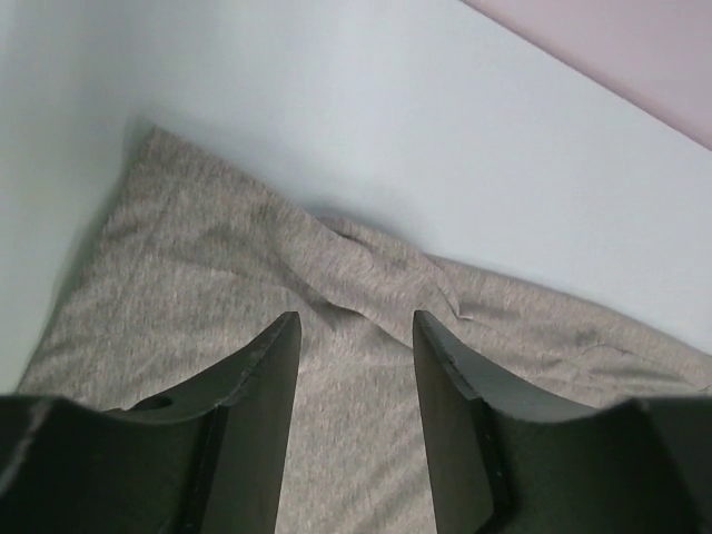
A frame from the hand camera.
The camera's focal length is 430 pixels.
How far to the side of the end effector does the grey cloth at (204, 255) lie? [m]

left by 0.075

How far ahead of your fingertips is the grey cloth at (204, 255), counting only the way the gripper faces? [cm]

5.6

